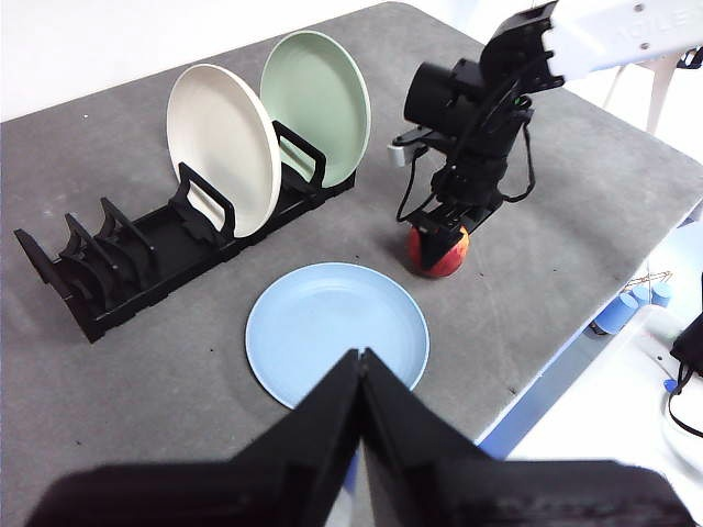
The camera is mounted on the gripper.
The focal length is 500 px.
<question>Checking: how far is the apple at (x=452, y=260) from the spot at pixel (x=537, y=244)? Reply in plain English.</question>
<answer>The distance from the apple at (x=452, y=260) to the spot at pixel (x=537, y=244) is 6.3 in.</answer>
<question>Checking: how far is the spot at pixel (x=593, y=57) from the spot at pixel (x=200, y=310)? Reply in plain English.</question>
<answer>The distance from the spot at pixel (x=593, y=57) to the spot at pixel (x=200, y=310) is 18.2 in.</answer>
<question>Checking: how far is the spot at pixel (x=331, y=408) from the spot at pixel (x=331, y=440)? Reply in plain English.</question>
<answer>The distance from the spot at pixel (x=331, y=408) to the spot at pixel (x=331, y=440) is 0.4 in.</answer>
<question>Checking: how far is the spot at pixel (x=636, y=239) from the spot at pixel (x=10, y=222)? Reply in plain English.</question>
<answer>The distance from the spot at pixel (x=636, y=239) to the spot at pixel (x=10, y=222) is 33.1 in.</answer>
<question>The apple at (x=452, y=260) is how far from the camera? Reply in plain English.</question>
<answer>The apple at (x=452, y=260) sits 23.9 in from the camera.</answer>
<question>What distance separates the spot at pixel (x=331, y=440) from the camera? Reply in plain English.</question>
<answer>The distance between the lens and the spot at pixel (x=331, y=440) is 3.3 in.</answer>
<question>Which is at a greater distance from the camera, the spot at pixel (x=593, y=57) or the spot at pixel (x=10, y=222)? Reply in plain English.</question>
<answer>Of the spot at pixel (x=593, y=57) and the spot at pixel (x=10, y=222), the one farther from the camera is the spot at pixel (x=10, y=222).</answer>
